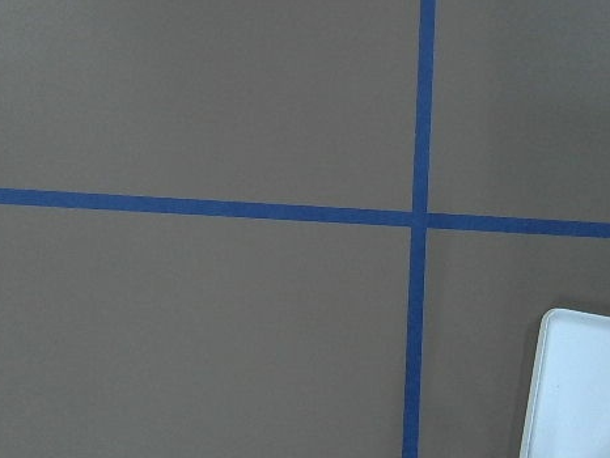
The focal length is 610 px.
Question: Give me the depth of the point at (157, 60).
Answer: 15.5 inches.

Question: Give me the depth of the point at (107, 144).
Answer: 15.3 inches.

Question: Give me the depth of the point at (288, 221).
Answer: 15.5 inches.

Question: Give me the depth of the point at (589, 132).
Answer: 16.0 inches.

Question: Give me the depth of the point at (72, 259).
Answer: 15.1 inches.

Question: Give me the depth of the point at (364, 35).
Answer: 15.8 inches.

Question: What depth would a depth sensor at the camera report for the point at (580, 446)?
Answer: 15.3 inches.

Question: Distance, the point at (589, 132) to the point at (288, 221)?
Answer: 8.2 inches.

